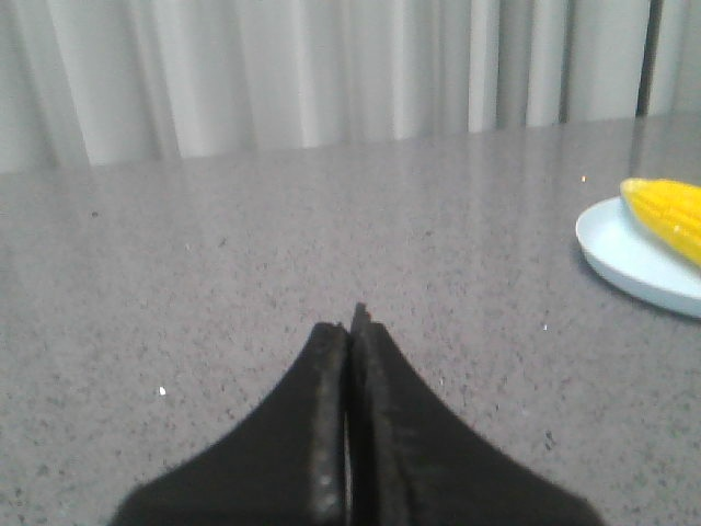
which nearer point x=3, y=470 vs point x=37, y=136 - Point x=3, y=470.
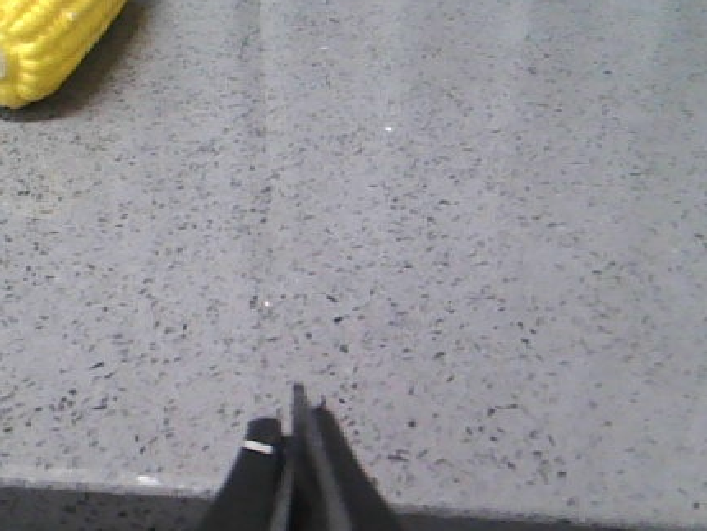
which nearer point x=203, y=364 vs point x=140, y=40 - Point x=203, y=364.
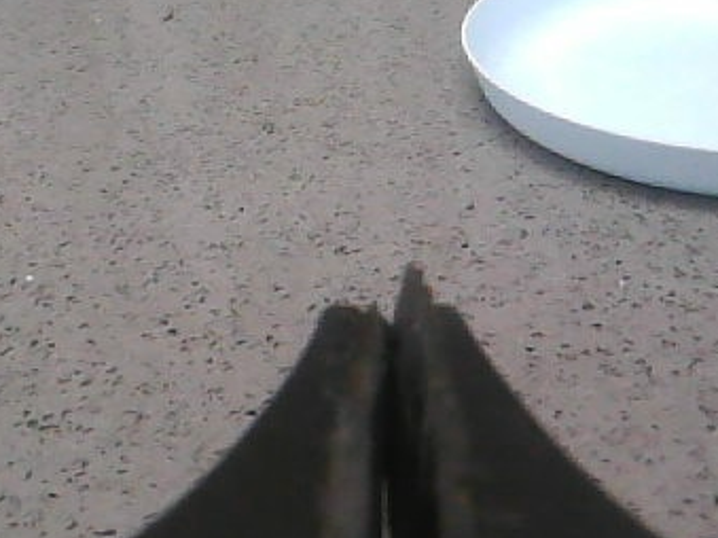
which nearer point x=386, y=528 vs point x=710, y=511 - Point x=386, y=528.
